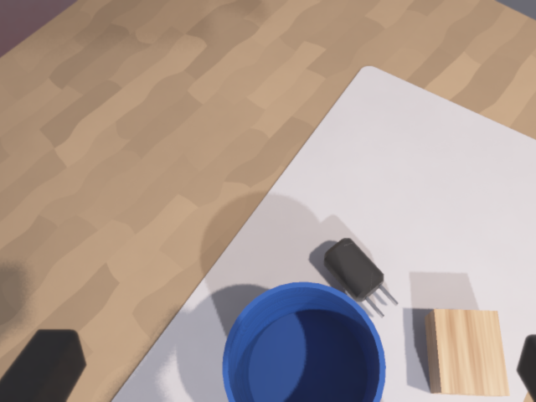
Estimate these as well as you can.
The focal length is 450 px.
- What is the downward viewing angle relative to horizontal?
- 65°
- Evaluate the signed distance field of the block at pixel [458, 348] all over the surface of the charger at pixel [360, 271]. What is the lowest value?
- 0.021 metres
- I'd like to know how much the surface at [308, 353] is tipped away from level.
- 0°
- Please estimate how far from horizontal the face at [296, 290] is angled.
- 88°
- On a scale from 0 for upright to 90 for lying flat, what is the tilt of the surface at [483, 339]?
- 90°
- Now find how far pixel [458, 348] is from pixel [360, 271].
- 0.075 metres
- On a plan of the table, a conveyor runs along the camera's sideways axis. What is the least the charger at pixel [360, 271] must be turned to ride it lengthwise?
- 53°
